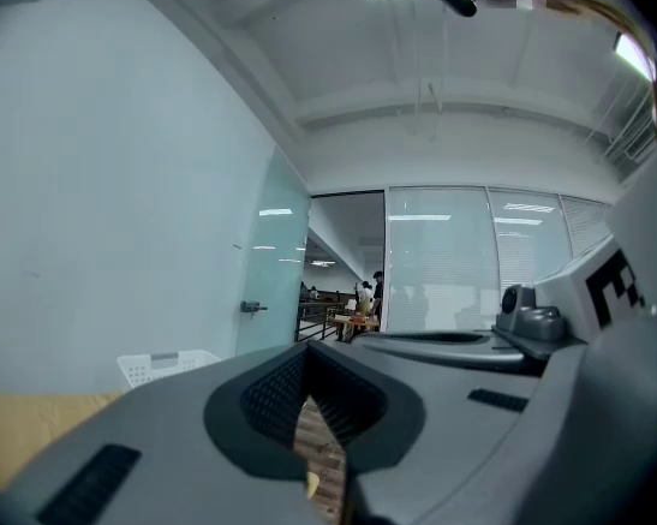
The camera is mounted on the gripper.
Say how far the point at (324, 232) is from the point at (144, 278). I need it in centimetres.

286.6 centimetres

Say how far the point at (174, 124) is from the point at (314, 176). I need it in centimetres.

174.4 centimetres

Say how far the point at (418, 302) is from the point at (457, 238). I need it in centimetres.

73.8 centimetres

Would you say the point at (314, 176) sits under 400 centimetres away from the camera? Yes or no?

yes

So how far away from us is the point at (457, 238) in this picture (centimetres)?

163.0 centimetres

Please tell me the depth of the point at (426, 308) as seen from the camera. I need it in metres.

1.612 metres

